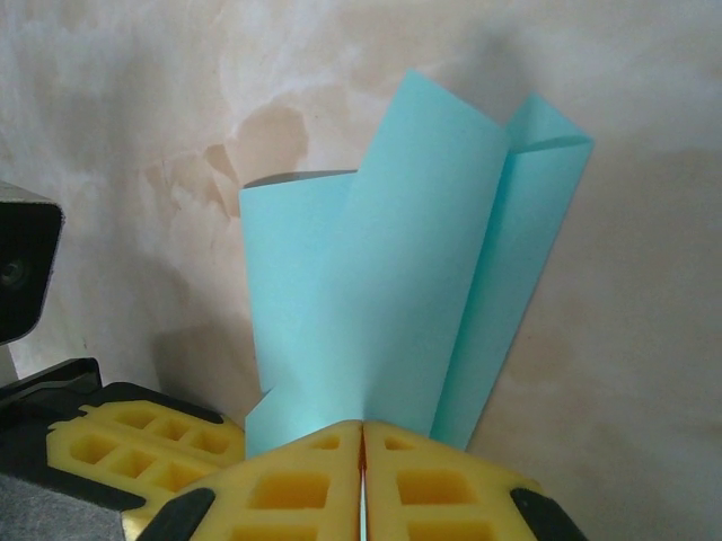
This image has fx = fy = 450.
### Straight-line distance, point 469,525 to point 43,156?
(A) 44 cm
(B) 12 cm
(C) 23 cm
(C) 23 cm

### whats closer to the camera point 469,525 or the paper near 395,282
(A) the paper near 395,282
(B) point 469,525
(B) point 469,525

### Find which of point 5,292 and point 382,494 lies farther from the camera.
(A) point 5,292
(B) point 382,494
(A) point 5,292

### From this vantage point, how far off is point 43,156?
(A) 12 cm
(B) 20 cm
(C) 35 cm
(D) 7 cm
(B) 20 cm

